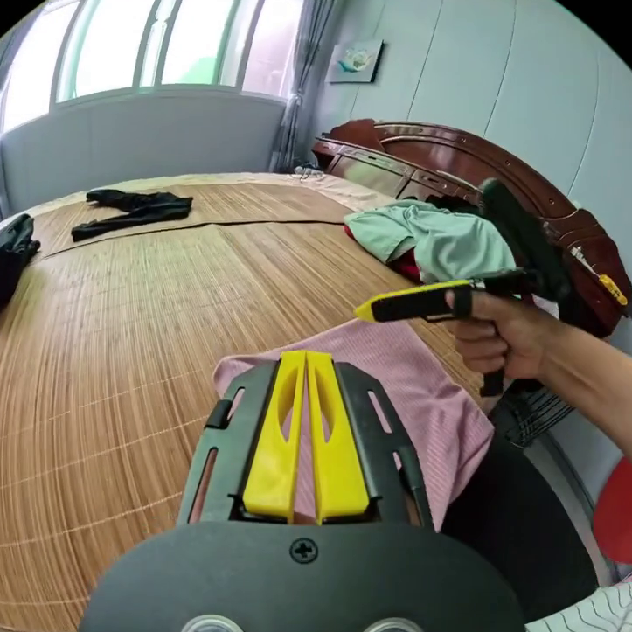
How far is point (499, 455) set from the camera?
282 mm

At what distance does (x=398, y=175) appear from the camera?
1468 millimetres

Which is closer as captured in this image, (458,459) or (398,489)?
(398,489)

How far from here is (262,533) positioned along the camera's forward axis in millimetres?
40

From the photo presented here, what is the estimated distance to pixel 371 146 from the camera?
1688 millimetres

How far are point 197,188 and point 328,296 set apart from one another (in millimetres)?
1022

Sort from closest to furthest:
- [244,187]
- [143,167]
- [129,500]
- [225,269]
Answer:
[129,500] < [225,269] < [244,187] < [143,167]

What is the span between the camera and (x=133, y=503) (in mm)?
154

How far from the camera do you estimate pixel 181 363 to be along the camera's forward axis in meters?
0.31

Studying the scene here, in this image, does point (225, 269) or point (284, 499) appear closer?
point (284, 499)

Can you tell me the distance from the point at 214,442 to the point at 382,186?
1823 mm

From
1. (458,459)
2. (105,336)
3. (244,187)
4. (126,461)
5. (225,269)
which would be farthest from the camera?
(244,187)

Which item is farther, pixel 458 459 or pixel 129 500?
pixel 458 459

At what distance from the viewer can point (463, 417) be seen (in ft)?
0.91

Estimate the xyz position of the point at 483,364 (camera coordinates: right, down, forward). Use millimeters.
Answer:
(159, 39, 200)

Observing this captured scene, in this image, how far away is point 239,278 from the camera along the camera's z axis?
51.1cm

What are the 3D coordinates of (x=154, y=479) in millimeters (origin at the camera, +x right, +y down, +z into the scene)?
(-169, 163, 183)

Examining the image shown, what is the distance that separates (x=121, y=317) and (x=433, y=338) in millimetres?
615

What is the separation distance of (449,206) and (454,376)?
2.477 feet

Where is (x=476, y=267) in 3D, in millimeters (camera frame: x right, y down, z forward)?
(423, -141, 580)

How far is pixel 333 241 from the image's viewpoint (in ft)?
2.68

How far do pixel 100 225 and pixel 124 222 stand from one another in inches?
3.23

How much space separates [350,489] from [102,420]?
316 mm
